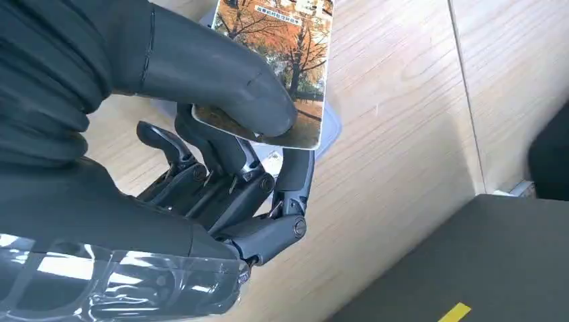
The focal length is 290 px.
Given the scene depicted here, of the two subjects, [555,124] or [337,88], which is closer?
[337,88]

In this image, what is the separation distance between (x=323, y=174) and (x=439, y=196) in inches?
6.25

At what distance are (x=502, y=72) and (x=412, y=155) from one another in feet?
0.455

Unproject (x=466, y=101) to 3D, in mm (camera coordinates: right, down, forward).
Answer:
(191, -64, 303)

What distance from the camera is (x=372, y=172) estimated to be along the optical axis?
0.282 m

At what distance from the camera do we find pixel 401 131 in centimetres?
28.1

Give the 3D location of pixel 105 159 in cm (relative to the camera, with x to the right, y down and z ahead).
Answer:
(-12.4, -0.2, 19.9)

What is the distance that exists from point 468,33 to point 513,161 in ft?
0.617

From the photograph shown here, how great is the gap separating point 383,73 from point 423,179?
128mm

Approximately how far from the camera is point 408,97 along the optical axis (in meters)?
0.273

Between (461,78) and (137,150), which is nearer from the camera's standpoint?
(137,150)

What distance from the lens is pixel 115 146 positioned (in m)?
0.199

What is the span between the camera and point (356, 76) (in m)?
0.245

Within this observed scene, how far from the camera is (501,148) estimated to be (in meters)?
0.348

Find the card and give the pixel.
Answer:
[282, 74]

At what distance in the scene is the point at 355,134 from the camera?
262 mm

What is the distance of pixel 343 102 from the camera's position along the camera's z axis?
248 mm
